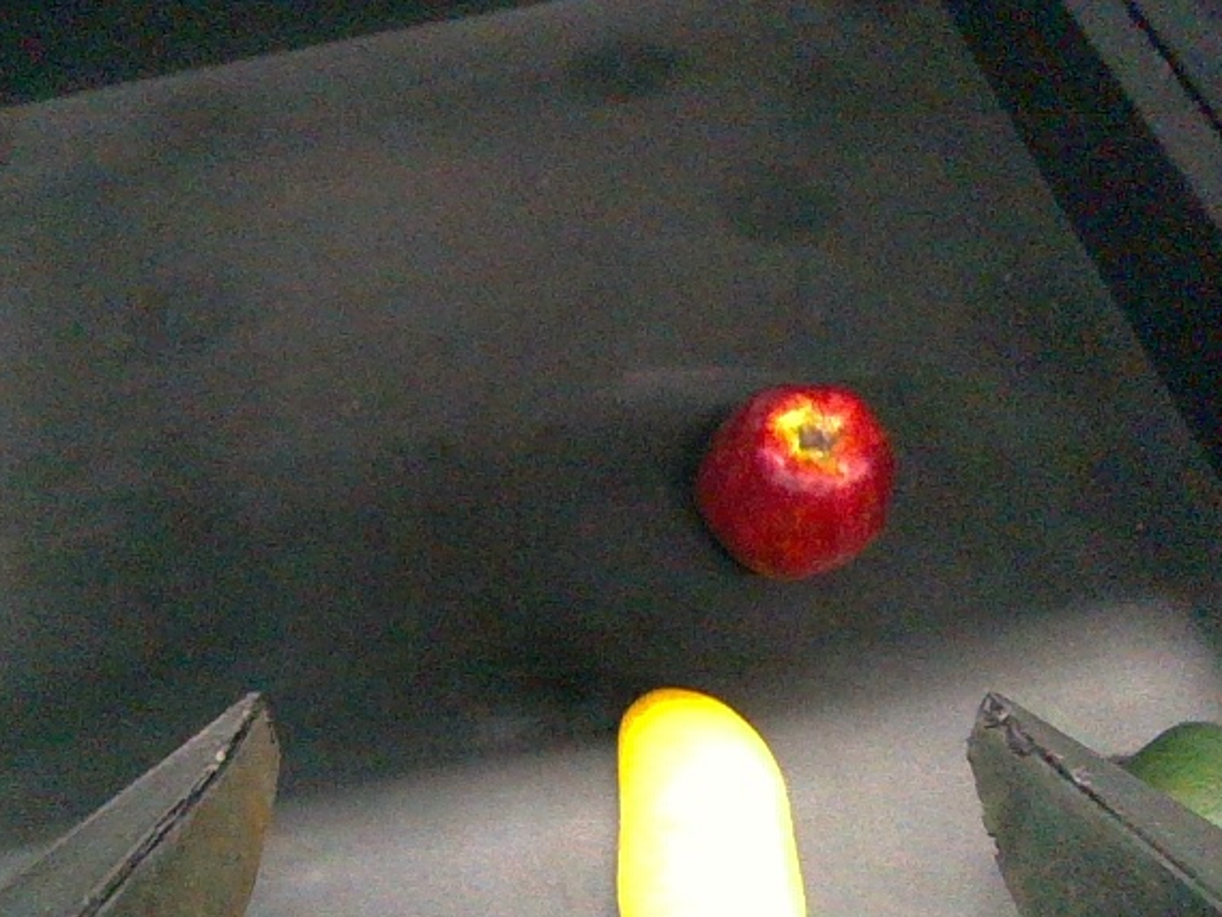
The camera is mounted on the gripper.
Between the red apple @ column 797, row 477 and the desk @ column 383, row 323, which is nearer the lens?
The red apple is the nearer one.
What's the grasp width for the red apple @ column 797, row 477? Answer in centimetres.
About 7.5 cm.
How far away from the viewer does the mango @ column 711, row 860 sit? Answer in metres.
Looks like 0.275 m.
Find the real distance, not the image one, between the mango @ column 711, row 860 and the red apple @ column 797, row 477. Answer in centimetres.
It comes to 13.4 cm.
